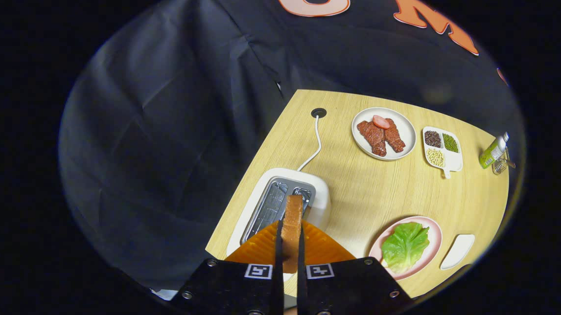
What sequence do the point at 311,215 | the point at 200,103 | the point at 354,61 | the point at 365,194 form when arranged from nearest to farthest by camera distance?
the point at 311,215 → the point at 365,194 → the point at 354,61 → the point at 200,103

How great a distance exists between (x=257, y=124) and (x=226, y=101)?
9.90 inches

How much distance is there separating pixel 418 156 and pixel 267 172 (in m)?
0.415

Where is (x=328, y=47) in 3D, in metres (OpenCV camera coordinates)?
(0.190, -0.531, 0.493)

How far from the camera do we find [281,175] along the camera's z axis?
25.6 centimetres

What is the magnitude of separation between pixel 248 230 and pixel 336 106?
523mm

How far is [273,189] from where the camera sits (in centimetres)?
25.7

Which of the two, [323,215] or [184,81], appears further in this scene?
[184,81]

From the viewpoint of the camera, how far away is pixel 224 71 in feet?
2.130

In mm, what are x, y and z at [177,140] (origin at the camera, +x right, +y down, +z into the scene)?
(-444, -83, 589)

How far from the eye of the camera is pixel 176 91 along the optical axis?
514 mm

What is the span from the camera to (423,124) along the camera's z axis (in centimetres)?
36.6

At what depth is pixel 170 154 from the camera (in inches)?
22.44

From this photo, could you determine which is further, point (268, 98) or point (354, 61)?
point (268, 98)

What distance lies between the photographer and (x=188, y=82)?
21.27 inches

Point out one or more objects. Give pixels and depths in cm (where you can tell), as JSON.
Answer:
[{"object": "small white tray", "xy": [457, 251]}, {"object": "pink plate", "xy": [432, 241]}, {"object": "green lettuce leaf", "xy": [405, 245], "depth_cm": 21.3}, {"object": "green bottle", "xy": [493, 150]}, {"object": "white cord", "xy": [319, 146]}, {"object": "white toaster", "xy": [315, 191], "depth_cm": 22.3}]

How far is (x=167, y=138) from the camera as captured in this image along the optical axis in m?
0.545

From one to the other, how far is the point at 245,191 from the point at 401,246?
1.519 ft
